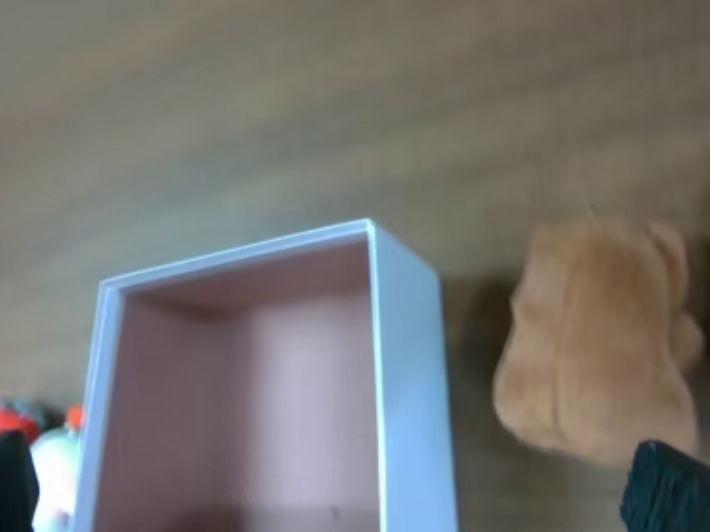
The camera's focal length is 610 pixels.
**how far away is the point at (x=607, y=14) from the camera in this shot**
37.1 centimeters.

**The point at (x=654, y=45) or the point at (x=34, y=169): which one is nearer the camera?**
The point at (x=654, y=45) is the nearer one.

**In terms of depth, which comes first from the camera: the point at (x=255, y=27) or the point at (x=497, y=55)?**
The point at (x=497, y=55) is the nearer one.

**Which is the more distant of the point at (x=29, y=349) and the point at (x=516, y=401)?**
the point at (x=29, y=349)

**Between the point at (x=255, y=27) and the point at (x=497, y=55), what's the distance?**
It comes to 23.7 centimeters.

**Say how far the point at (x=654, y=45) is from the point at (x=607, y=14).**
Around 3.9 centimeters.

